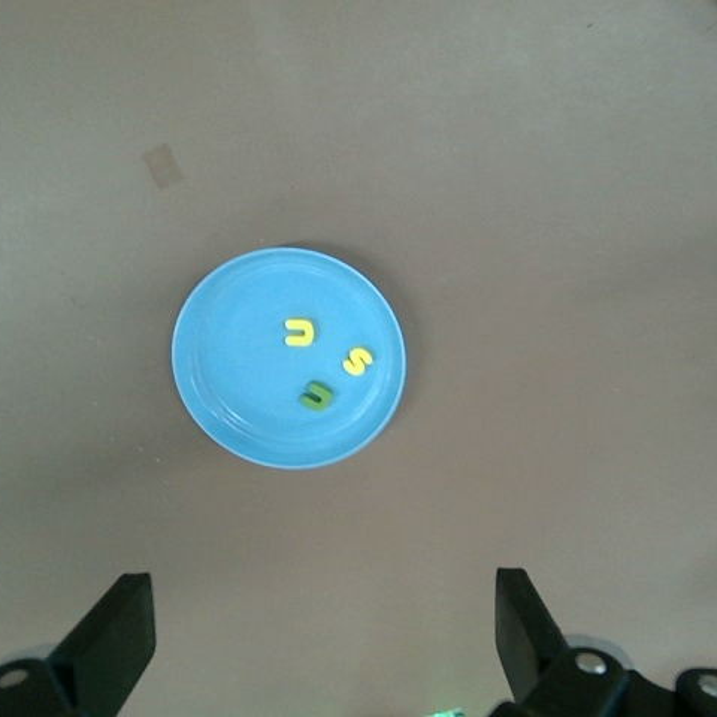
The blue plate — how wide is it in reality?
Around 198 mm
